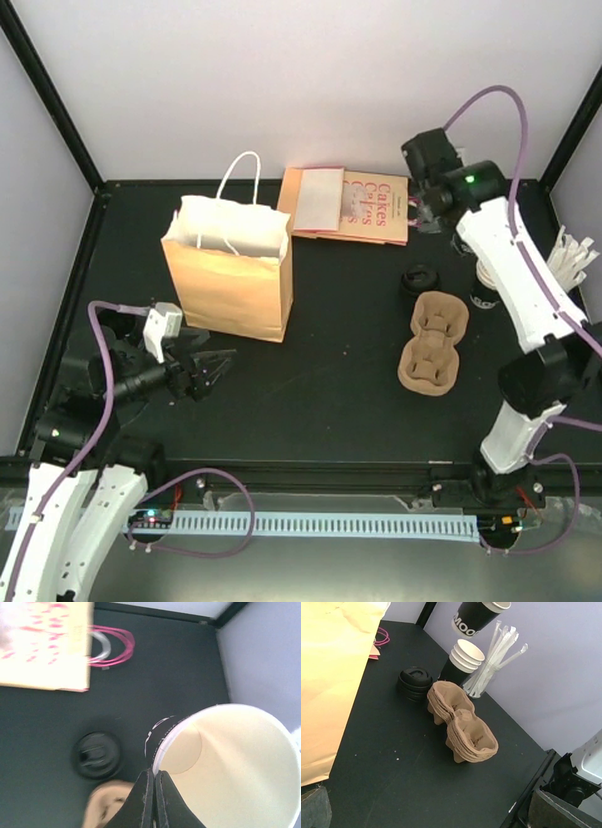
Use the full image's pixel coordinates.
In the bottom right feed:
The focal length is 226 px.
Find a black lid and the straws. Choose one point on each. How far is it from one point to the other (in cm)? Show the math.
Black lid: pixel (414, 680), depth ≈ 53.5 cm
Straws: pixel (494, 655), depth ≈ 65.2 cm
Difference in the image plane ≈ 24.4 cm
Depth difference = 65.2 - 53.5 = 11.7 cm
Total distance = sqrt(difference in the image plane^2 + depth difference^2) = sqrt(24.4^2 + 11.7^2) = 27.1 cm
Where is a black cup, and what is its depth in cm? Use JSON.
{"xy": [480, 611], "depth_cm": 45.0}
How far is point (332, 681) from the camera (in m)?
0.212
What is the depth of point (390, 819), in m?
0.351
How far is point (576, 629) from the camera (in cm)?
65.5
